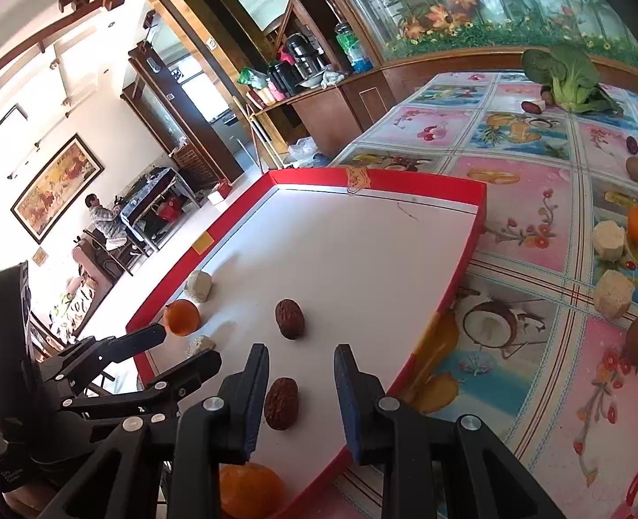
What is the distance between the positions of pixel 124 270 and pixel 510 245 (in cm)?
424.5

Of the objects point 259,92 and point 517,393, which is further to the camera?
point 259,92

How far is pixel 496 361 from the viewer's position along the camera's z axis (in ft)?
0.368

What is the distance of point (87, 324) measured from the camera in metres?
2.827

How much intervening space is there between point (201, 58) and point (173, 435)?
7.903 feet

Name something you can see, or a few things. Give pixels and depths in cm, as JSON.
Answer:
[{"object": "desk", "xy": [528, 380], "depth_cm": 9.5}]

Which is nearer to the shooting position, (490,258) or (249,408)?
(249,408)

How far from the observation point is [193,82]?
3964 millimetres

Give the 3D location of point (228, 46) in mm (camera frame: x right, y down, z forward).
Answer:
(-606, -1537, 1458)

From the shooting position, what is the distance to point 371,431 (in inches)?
2.63

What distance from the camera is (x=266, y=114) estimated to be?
5.834ft

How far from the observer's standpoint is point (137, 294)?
2.463 meters

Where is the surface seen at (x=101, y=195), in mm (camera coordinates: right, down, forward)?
(-3547, -1151, 3427)

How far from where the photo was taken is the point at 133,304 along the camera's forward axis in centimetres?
235.4

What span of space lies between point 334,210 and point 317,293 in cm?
9.5

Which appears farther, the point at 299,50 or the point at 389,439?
the point at 299,50

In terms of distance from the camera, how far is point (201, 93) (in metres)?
4.085

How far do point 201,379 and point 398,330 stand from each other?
0.118m
